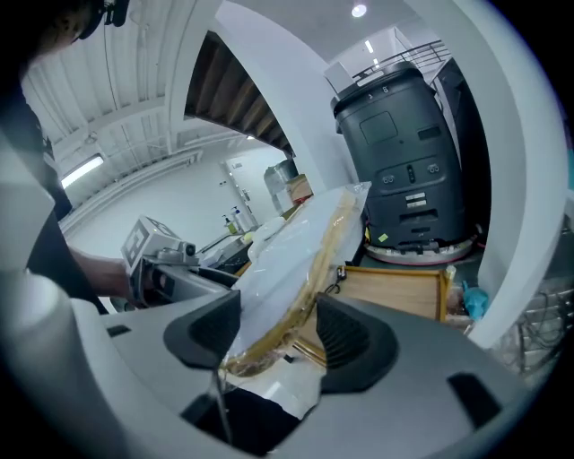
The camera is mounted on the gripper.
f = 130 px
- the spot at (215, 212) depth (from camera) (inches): 115
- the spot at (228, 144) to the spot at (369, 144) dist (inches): 141
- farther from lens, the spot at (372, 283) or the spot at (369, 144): spot at (369, 144)
